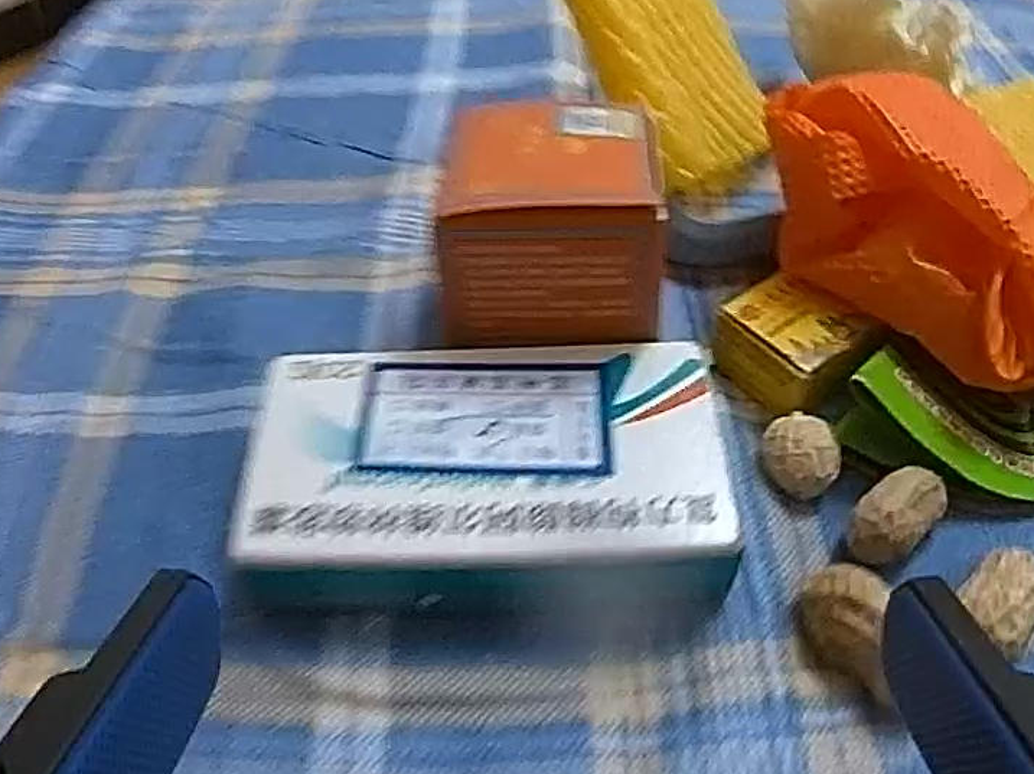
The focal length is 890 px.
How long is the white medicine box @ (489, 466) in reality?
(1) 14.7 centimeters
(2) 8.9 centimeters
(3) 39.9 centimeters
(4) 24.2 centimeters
2
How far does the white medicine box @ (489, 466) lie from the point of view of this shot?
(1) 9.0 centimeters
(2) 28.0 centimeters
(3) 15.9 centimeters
3
